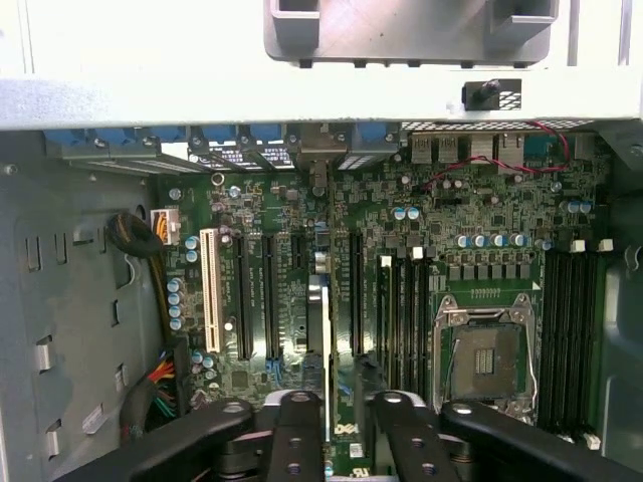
point column 97, row 229 camera distance - 20.9 centimetres
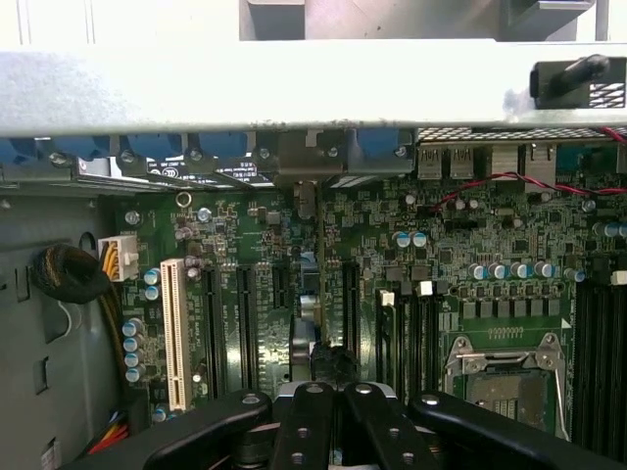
point column 434, row 338 camera distance - 23.1 centimetres
